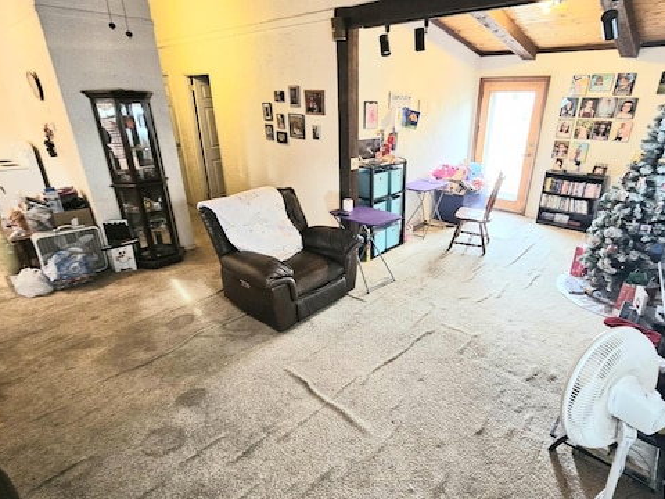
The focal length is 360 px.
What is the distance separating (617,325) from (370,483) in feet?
5.48

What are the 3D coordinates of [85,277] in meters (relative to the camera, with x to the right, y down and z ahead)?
(-2.32, 0.27, 3.70)

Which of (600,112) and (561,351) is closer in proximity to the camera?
(561,351)

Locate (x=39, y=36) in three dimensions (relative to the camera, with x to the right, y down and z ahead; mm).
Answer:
(-2442, -1802, 3330)

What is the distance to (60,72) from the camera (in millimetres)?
3356

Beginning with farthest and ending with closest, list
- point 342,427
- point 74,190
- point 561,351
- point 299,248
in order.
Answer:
point 74,190 > point 299,248 > point 561,351 > point 342,427

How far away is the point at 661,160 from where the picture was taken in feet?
8.49

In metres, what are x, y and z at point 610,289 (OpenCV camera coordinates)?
(2.57, 0.36, 3.00)

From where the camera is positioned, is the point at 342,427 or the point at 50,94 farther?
the point at 50,94

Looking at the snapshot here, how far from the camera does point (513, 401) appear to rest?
2.06 m

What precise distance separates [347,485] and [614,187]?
329cm

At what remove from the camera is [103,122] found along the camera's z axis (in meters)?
3.60

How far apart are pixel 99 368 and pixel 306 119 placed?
9.62 ft

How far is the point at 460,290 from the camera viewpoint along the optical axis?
332cm

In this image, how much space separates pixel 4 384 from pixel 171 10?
4.77 m

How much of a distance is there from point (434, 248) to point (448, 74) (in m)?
2.47

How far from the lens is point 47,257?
12.0ft

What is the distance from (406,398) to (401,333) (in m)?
0.67

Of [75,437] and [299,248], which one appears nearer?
[75,437]

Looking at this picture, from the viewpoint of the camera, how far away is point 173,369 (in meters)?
2.50

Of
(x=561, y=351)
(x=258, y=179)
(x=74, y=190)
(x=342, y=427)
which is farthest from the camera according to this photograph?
(x=258, y=179)

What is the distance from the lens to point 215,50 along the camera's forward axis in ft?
15.5

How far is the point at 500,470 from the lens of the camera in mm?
1679
